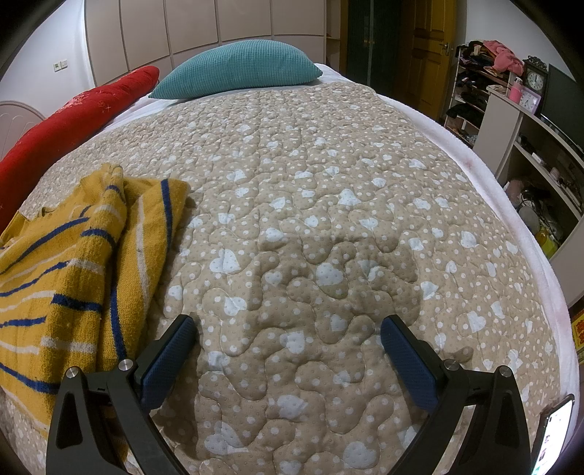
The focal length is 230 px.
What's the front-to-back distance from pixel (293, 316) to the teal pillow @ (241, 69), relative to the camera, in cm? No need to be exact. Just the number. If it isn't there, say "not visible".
28
